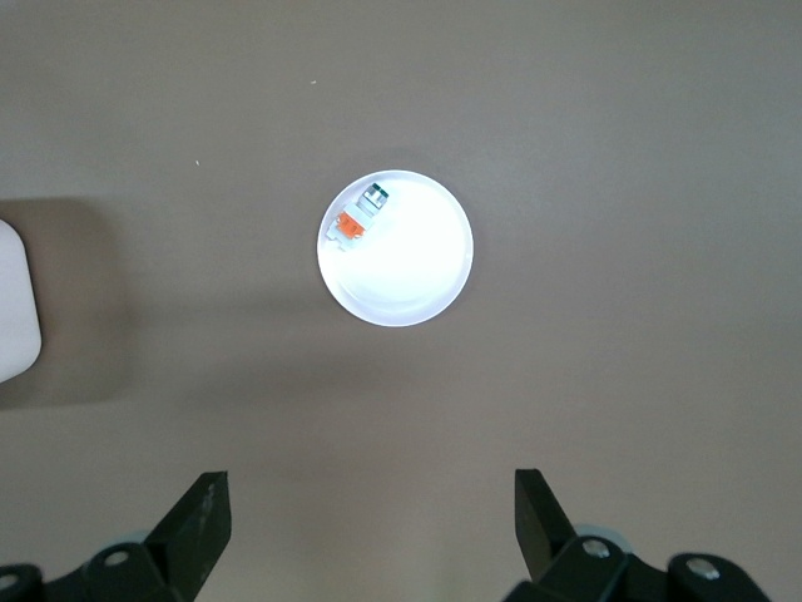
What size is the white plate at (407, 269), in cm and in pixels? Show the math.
Actual span ≈ 18.6 cm
Edges: (317, 248), (473, 248)
Apparent span = 473 - 317 = 156 px
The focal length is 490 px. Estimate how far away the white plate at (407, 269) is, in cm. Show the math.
Distance from the camera = focal length · actual span / apparent span = 490 · 18.6 / 156 = 58.4 cm
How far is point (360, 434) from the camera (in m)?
0.625
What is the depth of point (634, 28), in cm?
56.0
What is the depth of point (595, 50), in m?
0.563
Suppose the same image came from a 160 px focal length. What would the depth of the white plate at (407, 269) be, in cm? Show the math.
Distance from the camera = focal length · actual span / apparent span = 160 · 18.6 / 156 = 19.1 cm
